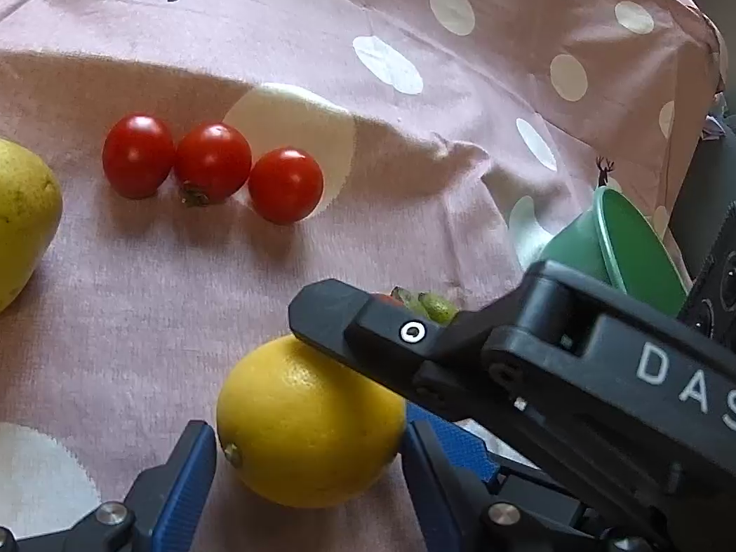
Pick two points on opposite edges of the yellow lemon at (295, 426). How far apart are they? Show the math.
Real size ≈ 4.8 cm
Edges: (222, 384), (381, 476)
Size in pixels = √((381 − 222)² + (476 − 384)²) = 184 px
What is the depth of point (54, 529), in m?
0.095
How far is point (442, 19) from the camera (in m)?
0.350
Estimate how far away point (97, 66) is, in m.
0.130
